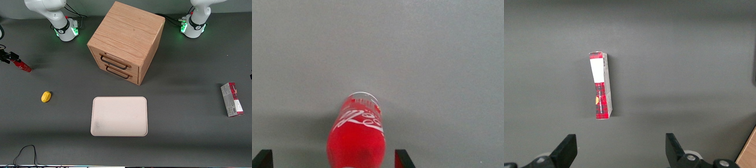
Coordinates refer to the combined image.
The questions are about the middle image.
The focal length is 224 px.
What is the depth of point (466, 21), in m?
0.272
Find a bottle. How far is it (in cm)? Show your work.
Pixel: (356, 136)
Opposite edges: (326, 153), (384, 156)
Apparent size = sqrt((384 - 326)**2 + (156 - 153)**2) = 58 px
Actual size ~ 4.3 cm
Depth = focal length * actual size / apparent size = 224 * 4.3 / 58 = 16.6 cm
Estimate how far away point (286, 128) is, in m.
0.314
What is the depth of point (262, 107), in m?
0.312
